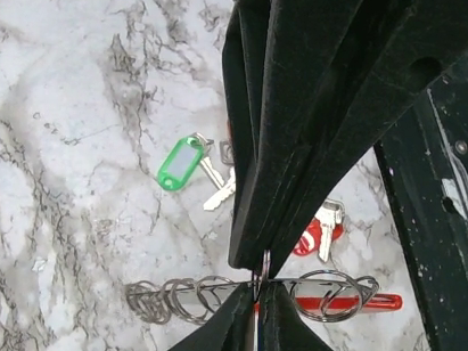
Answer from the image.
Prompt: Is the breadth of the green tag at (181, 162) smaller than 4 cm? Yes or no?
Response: Yes.

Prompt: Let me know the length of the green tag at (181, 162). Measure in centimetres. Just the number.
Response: 5.0

